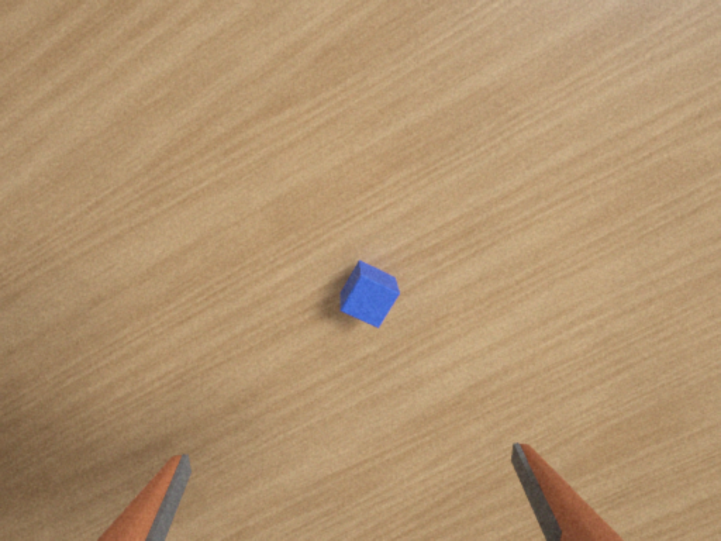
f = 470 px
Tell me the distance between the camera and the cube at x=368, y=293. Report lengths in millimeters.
Maybe 203 mm.
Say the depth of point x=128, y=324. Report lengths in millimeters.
Point x=128, y=324 sits about 225 mm away.
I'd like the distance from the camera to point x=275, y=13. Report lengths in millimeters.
I'd estimate 180 mm.
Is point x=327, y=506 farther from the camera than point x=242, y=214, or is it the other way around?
Point x=327, y=506 is further away.
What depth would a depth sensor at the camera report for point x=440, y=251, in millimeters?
About 219 mm from the camera.
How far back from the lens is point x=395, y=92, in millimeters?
It's about 192 mm away.
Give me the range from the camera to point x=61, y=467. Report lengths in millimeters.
The depth is 255 mm.
